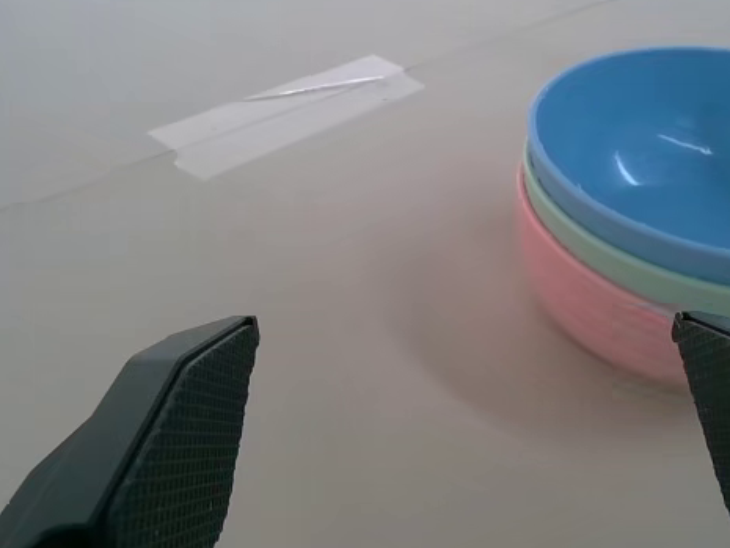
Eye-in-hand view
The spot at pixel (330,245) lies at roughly 27.6 cm from the camera.
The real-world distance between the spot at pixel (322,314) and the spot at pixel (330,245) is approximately 4.2 cm.
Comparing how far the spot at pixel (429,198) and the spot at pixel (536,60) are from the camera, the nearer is the spot at pixel (429,198).
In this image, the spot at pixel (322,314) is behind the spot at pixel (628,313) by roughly 5.1 cm.
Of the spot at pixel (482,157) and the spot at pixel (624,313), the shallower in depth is the spot at pixel (624,313).
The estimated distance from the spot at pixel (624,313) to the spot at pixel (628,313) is 0.2 cm.
